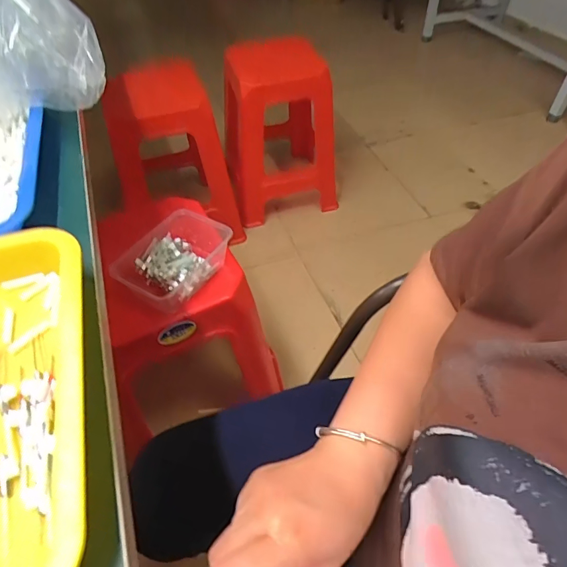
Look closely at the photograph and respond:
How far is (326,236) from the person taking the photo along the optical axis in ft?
4.844

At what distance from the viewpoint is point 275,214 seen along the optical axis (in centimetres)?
140.8

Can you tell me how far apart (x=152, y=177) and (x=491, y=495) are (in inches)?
66.47

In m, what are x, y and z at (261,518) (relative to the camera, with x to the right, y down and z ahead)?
(-0.013, 0.147, 0.262)

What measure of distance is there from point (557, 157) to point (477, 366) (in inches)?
5.09

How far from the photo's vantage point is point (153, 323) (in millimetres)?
639

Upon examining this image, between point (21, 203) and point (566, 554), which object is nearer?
point (566, 554)

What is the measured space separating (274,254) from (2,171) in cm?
103.0

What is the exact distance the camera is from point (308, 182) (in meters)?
1.351

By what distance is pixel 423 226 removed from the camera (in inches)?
57.43

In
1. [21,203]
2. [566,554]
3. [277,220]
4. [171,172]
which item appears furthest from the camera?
[171,172]

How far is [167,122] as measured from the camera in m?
1.146

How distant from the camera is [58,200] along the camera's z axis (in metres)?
0.408

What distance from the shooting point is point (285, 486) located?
27.5 centimetres

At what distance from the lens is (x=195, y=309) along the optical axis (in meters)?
0.648

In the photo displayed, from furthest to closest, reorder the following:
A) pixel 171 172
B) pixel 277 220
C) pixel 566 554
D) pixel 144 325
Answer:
pixel 171 172
pixel 277 220
pixel 144 325
pixel 566 554

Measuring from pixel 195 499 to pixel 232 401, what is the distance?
0.500m

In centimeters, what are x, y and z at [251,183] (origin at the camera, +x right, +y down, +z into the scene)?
(-10.3, -32.2, 134.7)

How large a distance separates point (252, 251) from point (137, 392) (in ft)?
2.028

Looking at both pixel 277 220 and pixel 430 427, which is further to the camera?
pixel 277 220

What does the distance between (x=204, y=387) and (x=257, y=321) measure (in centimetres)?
36.4

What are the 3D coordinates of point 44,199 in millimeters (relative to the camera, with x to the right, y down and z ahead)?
(-218, -77, 382)

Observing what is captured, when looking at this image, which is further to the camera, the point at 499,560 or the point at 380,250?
the point at 380,250
